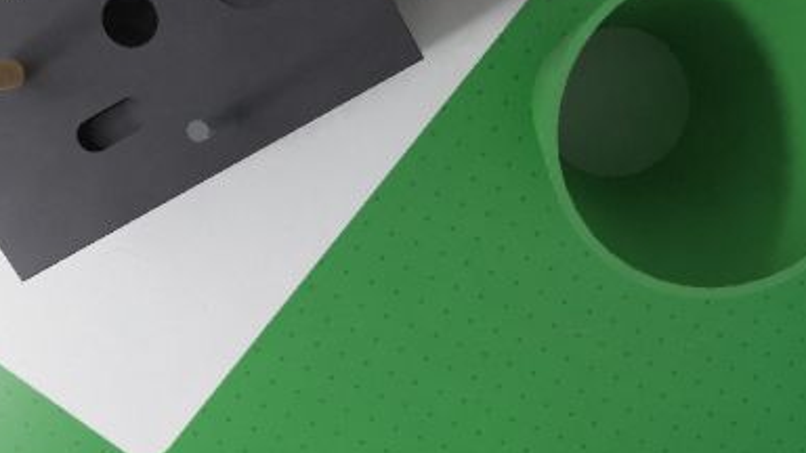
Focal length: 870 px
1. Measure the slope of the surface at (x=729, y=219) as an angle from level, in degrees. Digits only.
83
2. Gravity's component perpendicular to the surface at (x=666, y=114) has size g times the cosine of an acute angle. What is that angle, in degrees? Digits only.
0
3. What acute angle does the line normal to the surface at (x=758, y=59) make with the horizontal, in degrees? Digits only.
7
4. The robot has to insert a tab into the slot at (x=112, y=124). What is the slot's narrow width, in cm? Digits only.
1.0
